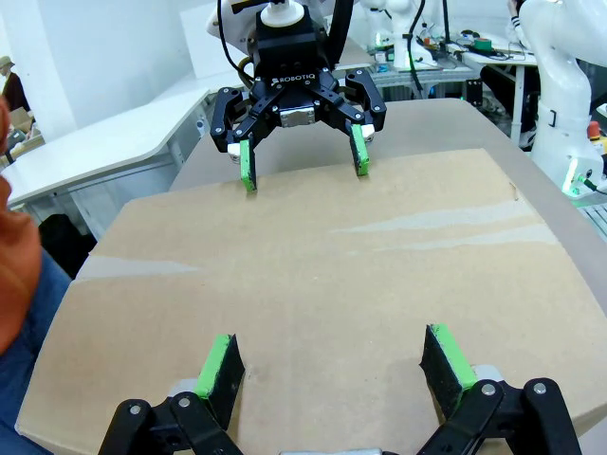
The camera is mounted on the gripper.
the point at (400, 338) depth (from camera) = 15 centimetres
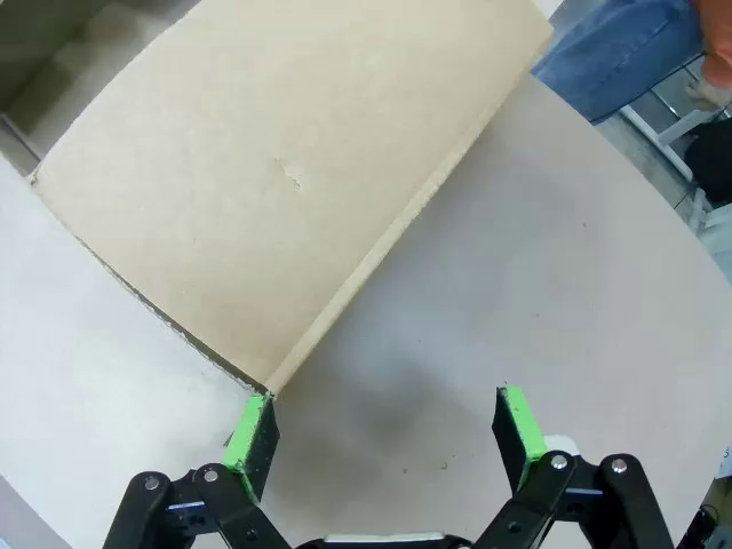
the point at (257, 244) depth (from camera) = 16 centimetres
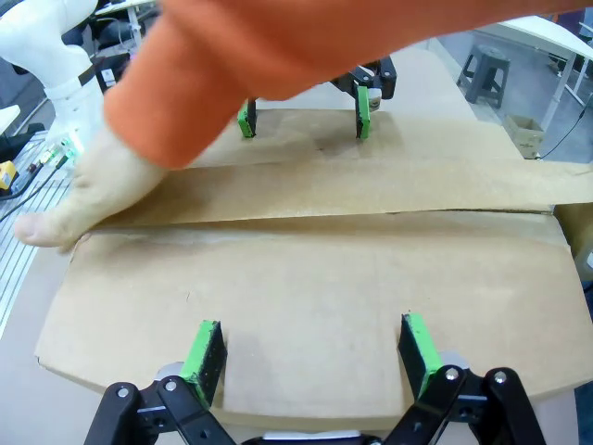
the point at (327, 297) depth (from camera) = 16 centimetres
